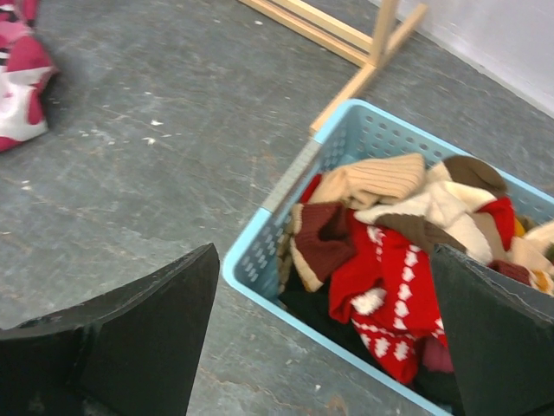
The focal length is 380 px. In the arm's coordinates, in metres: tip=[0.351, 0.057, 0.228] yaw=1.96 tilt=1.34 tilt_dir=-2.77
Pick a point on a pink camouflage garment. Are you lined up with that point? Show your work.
Pink camouflage garment: at (9, 69)
Spot straight below the gripper: (304, 318)
Error right in the image ≈ -0.303 m
Error up in the image ≈ 0.238 m
Image right, in the arm's axes = (cos(yaw), sin(yaw)) = (cos(1.96), sin(1.96)) = (-0.379, 0.925)
Image up, in the arm's axes = (-sin(yaw), cos(yaw)) = (-0.925, -0.379)
Move = error right · image right + error up · image up = -0.303 · (-0.379, 0.925) + 0.238 · (-0.925, -0.379) = (-0.105, -0.370) m
New position = tip + move = (0.351, 0.057) + (-0.105, -0.370) = (0.246, -0.313) m
Distance to move = √((-0.105)² + (-0.370)²) = 0.385 m
Lined up (within 0.02 m)? 0.385 ≥ 0.02, so no
